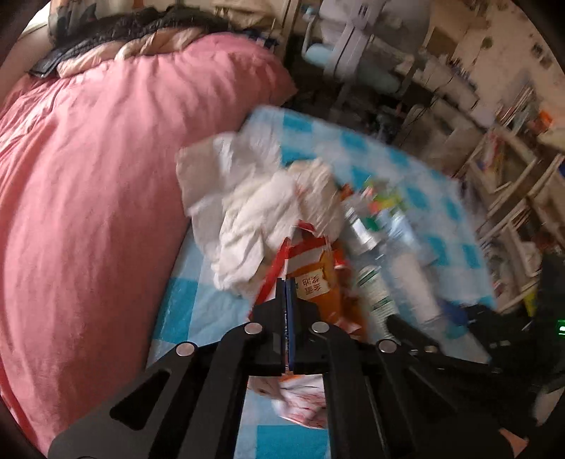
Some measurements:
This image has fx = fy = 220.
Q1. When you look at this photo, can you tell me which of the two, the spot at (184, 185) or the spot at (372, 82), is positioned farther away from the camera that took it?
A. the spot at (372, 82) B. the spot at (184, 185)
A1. A.

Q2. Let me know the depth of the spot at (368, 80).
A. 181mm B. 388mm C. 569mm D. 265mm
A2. C.

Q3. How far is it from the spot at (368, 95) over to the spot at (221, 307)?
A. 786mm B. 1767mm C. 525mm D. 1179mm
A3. B.

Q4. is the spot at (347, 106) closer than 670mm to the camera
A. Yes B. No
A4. B.

